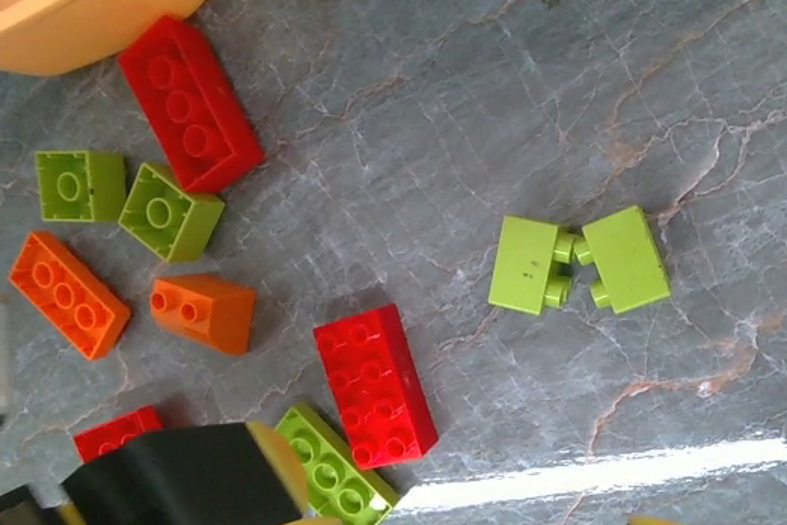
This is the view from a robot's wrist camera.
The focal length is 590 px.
Operator: If someone looks at this photo as it is, which side, right or left, should they search for the green brick @ (171, 221)?
Robot: left
Operator: With x increasing toward the image's left edge, which of the small orange brick @ (205, 308) or the red lego @ (370, 365) has the smaller x?
Robot: the red lego
Operator: In top-left-origin pixel coordinates, would checking whether the y of the small orange brick @ (205, 308) is below the y of the green brick @ (171, 221) numerically return true?
Robot: no
Operator: After turning the image 90 degrees clockwise, is the small orange brick @ (205, 308) above or below the red lego @ (370, 365)?
Robot: above
Operator: If objects were handed over in order from the top of the image to the bottom, which of the small orange brick @ (205, 308) or the green brick @ (171, 221) would be handed over last?
Robot: the small orange brick
